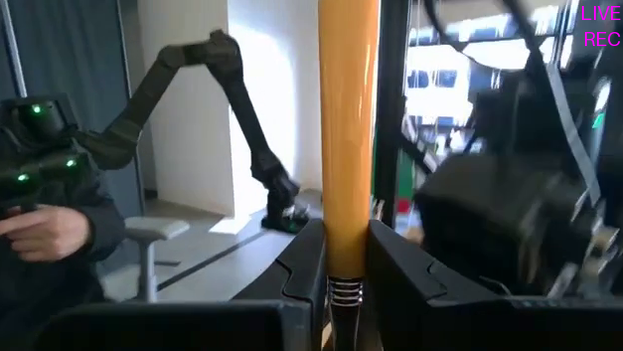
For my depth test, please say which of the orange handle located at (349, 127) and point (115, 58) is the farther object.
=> point (115, 58)
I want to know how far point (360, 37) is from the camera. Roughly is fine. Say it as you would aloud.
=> eight centimetres
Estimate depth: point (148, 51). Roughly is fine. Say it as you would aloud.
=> two hundred eighty-nine centimetres
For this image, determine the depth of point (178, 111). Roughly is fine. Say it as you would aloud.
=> three hundred seven centimetres
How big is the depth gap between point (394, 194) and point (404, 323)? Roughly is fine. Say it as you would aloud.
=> fifty-one centimetres
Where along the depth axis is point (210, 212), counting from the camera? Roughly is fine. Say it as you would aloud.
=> three hundred twenty-two centimetres
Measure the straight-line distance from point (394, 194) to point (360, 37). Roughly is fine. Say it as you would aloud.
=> fifty-one centimetres
